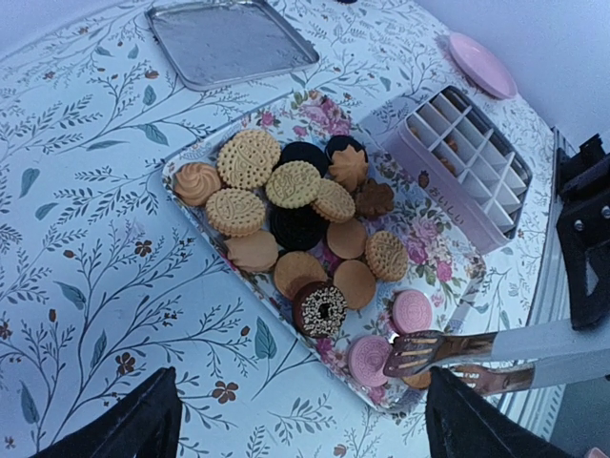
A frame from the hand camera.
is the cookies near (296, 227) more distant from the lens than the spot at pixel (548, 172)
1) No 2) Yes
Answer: 1) No
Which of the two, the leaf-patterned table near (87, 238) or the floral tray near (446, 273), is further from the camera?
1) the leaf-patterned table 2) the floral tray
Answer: 2) the floral tray
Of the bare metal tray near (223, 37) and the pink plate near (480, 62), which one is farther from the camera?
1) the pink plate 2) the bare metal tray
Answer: 1) the pink plate
